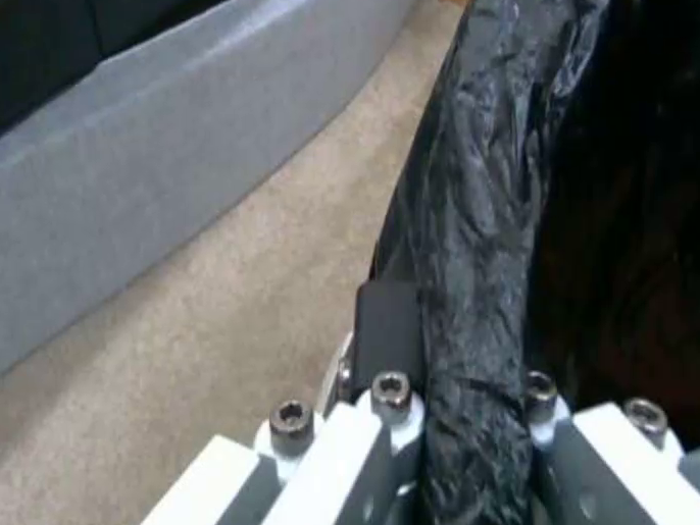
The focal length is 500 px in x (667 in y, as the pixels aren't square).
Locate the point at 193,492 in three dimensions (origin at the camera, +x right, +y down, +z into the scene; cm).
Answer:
(-2.4, 2.6, 7.7)

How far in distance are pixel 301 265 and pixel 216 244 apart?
0.347 ft

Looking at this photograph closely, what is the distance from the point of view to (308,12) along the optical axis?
2.001 ft

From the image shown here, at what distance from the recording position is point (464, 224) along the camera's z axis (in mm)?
106

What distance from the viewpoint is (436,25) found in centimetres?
94.3

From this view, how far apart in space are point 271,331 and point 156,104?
0.701ft

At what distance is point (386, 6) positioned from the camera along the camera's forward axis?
2.577 feet

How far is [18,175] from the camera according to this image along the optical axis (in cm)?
42.8

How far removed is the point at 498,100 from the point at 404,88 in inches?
29.35

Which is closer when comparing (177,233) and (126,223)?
(126,223)

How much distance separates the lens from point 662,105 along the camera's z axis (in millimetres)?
169

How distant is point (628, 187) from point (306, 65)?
52.1 centimetres

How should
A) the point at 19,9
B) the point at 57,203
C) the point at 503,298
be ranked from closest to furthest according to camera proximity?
the point at 503,298
the point at 19,9
the point at 57,203

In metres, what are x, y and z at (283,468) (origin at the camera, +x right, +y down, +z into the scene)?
(-0.012, 0.028, 0.090)

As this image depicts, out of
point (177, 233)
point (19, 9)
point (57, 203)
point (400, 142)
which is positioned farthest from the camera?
point (400, 142)

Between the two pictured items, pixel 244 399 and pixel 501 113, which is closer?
pixel 501 113

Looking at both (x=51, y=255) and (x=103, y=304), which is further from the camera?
(x=103, y=304)

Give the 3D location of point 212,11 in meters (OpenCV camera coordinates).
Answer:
(-0.143, -0.198, 0.537)

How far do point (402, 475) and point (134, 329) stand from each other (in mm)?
522

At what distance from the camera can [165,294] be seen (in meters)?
0.58

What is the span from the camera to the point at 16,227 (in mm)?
447

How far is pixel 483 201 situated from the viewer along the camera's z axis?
0.11m

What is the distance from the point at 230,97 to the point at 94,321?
23.5 cm
